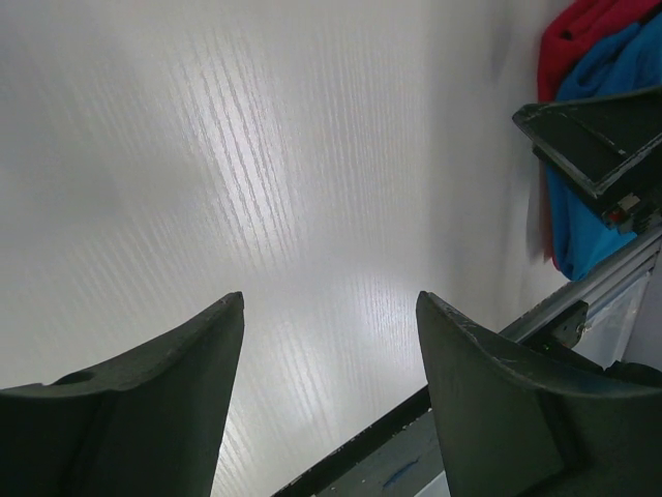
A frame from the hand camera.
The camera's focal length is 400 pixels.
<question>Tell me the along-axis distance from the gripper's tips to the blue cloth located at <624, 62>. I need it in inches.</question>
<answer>7.2</answer>
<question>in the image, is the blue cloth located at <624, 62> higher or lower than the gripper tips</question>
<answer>higher</answer>
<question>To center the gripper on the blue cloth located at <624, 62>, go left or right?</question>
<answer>right</answer>
